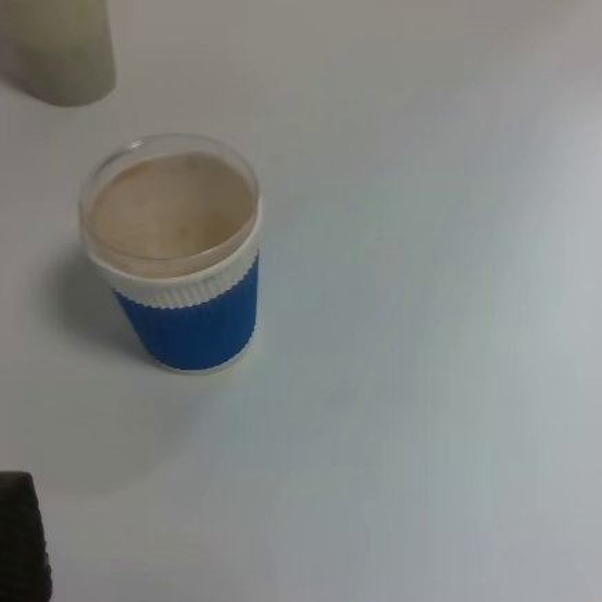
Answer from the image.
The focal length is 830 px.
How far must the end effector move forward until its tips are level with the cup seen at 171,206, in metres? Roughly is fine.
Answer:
0.26 m
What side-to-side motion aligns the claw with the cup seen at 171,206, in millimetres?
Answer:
91 mm left
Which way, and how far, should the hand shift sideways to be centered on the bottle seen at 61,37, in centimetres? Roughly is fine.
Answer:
18 cm left
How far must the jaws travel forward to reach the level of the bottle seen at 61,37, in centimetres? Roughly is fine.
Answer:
40 cm
